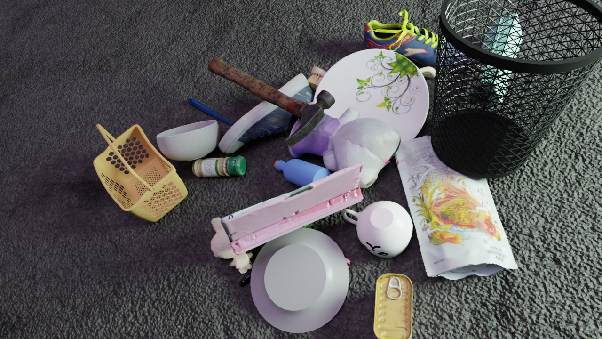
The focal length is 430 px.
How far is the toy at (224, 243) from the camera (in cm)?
78.6
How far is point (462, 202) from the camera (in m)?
0.690
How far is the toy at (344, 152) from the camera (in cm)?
80.8
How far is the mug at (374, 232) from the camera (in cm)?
71.6
